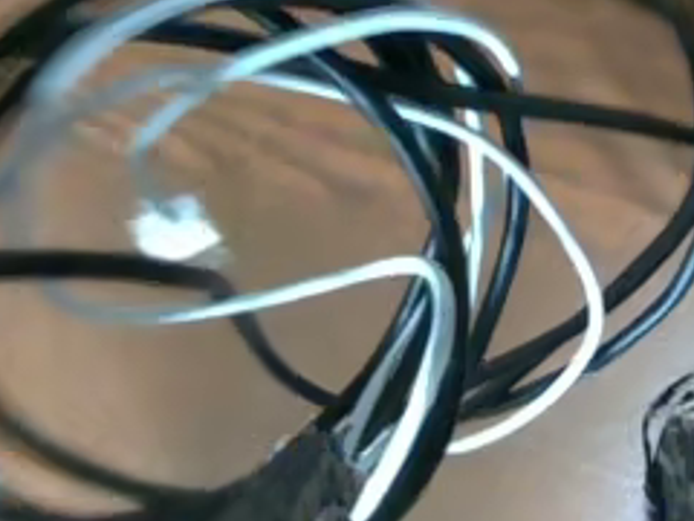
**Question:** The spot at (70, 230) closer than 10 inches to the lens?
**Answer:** no

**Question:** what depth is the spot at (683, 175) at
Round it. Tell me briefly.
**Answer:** 11 inches, roughly.

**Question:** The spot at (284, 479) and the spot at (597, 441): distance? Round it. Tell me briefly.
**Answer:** 10 inches or so.

